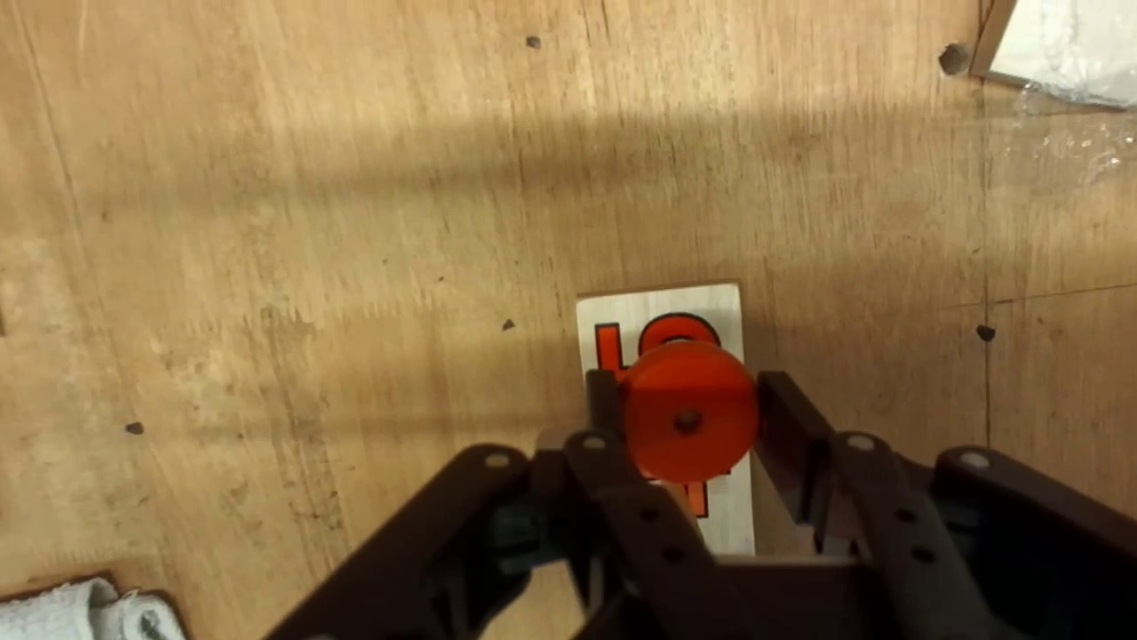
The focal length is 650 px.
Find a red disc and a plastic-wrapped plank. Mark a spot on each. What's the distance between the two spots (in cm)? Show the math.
Red disc: at (696, 396), depth: about 15.9 cm
Plastic-wrapped plank: at (1071, 44), depth: about 17.2 cm
Offset in the image plane: about 13.7 cm
Depth offset = 17.2 - 15.9 = 1.3 cm
Total distance = sqrt(offset in the image plane^2 + depth offset^2) = sqrt(13.7^2 + 1.3^2) = 13.8 cm
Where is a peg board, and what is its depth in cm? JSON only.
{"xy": [730, 524], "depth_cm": 23.2}
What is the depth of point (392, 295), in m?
0.225
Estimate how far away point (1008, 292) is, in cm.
21.8
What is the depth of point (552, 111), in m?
0.211
